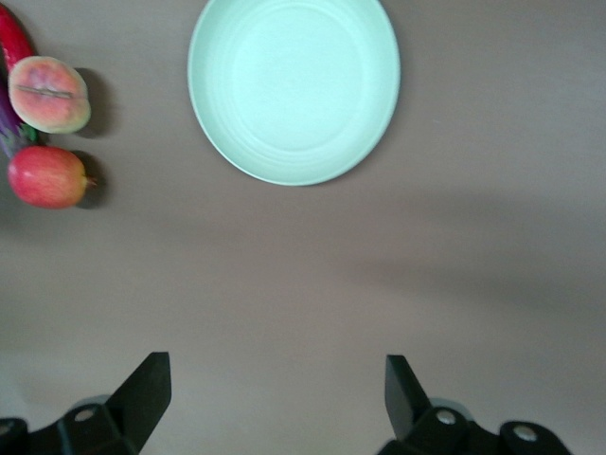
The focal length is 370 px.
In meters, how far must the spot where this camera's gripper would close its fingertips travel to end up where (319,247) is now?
0.30

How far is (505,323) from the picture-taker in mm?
456

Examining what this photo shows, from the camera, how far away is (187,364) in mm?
553

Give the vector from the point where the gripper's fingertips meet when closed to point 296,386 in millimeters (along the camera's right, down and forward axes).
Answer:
(-2, 170, 370)

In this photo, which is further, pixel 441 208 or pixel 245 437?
pixel 245 437

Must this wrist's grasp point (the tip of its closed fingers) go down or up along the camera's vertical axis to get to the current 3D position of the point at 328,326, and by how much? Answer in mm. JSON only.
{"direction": "down", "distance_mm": 72}

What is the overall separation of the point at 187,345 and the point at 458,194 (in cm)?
42.8

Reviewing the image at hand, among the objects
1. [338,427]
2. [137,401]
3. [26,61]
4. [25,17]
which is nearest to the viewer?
[137,401]

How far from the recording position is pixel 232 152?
0.43 metres

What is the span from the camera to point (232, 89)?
41.9cm

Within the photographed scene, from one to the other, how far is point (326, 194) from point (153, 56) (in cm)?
26.0

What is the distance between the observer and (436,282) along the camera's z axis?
0.46 meters

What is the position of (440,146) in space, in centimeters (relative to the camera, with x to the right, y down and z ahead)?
(15.1, -9.2, 40.8)

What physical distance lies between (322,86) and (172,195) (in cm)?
23.4

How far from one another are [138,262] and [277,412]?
0.30m

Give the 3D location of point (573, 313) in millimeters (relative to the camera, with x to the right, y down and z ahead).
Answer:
(324, 102, 439)

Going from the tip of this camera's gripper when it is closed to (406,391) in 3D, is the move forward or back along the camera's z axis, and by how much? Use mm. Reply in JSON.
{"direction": "back", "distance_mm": 46}

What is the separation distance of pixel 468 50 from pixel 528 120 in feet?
0.32

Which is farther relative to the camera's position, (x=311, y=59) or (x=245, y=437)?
(x=245, y=437)

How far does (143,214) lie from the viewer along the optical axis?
491 millimetres

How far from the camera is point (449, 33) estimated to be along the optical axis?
1.228ft

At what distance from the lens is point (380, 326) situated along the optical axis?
0.48m

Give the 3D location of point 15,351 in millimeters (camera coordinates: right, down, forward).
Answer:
(-480, 202, 601)

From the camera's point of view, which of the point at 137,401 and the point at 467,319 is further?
the point at 467,319

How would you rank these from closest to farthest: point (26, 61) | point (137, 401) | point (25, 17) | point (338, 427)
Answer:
point (137, 401)
point (26, 61)
point (25, 17)
point (338, 427)

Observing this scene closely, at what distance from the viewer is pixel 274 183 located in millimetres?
423

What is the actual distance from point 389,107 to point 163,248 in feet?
1.13
